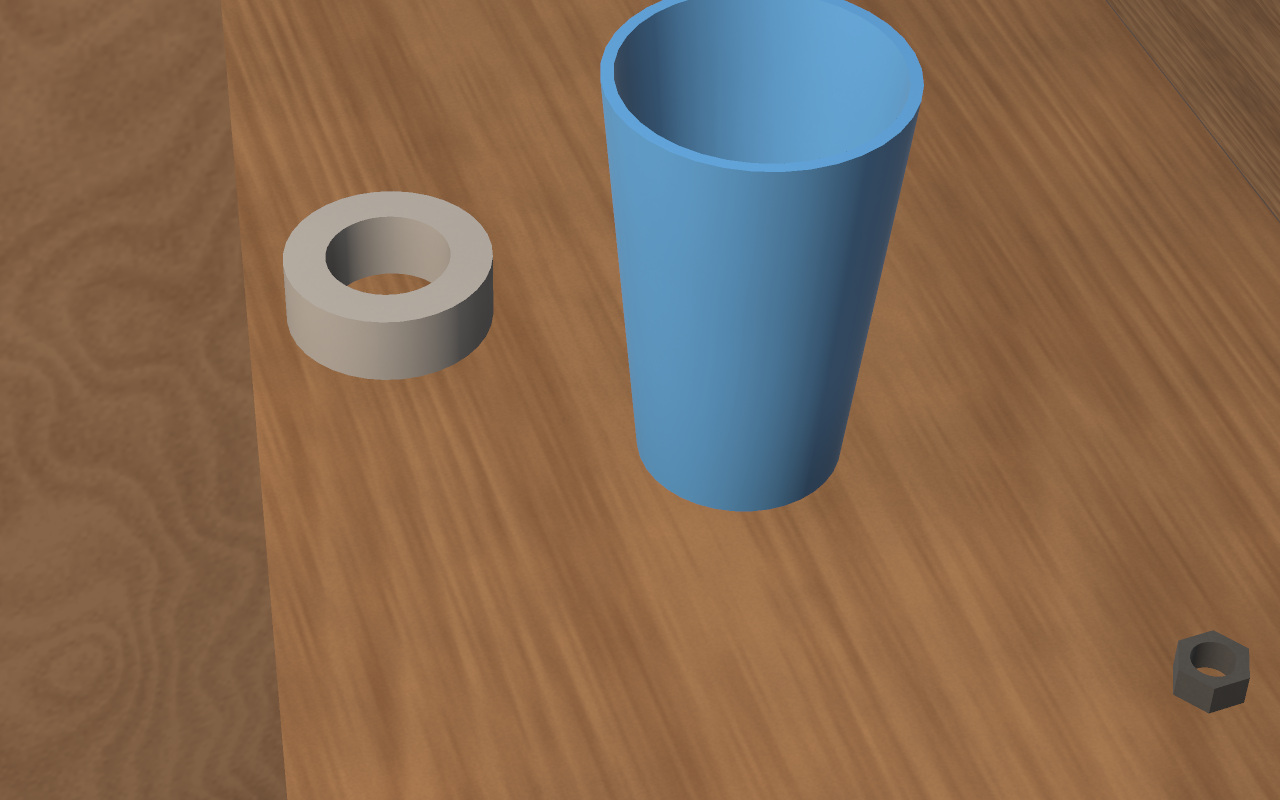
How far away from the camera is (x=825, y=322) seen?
67.1 cm

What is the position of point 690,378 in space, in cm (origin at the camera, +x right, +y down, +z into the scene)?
(1.2, -0.5, 68.3)

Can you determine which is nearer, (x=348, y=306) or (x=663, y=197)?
(x=663, y=197)

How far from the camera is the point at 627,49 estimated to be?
0.670m

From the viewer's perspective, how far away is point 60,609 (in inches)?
21.42

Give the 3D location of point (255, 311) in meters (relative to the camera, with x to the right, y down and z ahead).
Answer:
(-0.100, -0.023, 0.764)

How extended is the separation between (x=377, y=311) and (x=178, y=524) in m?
0.196

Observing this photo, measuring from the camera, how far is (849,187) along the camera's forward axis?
25.26 inches

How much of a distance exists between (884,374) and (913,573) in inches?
2.83

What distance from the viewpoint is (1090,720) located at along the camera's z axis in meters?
0.664

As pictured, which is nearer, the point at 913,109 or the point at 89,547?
the point at 89,547

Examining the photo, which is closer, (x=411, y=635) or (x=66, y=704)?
(x=66, y=704)

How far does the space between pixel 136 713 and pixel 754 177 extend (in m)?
0.175

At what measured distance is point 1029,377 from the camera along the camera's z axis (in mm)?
752

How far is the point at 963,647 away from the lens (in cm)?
68.0

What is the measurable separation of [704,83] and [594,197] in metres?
0.115

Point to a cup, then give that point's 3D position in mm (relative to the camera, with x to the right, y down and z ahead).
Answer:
[752, 240], at (25, -35, 646)

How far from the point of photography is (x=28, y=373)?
506 millimetres
